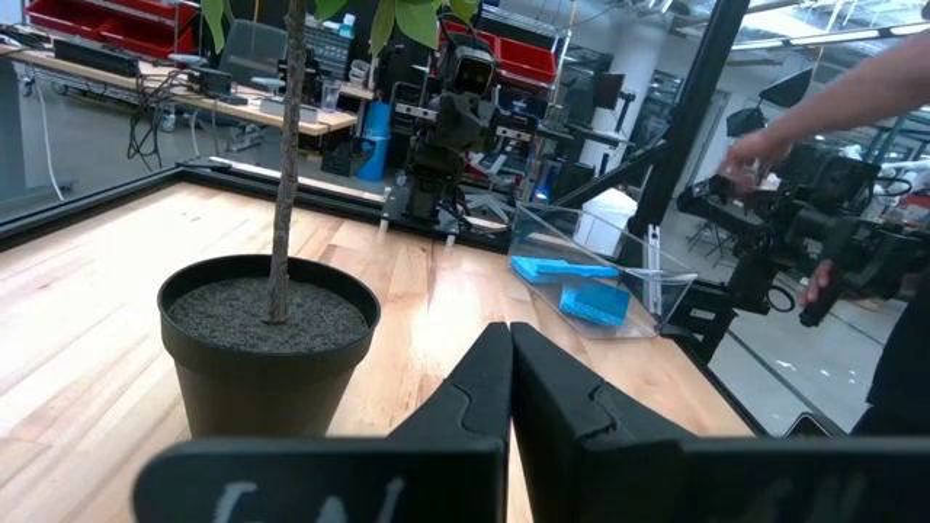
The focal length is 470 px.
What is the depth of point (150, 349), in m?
0.352
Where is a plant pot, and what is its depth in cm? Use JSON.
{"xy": [256, 392], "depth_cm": 23.5}
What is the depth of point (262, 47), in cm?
345.3
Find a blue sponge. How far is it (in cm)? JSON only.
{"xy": [596, 302], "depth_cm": 60.4}
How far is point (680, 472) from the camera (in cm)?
3.6
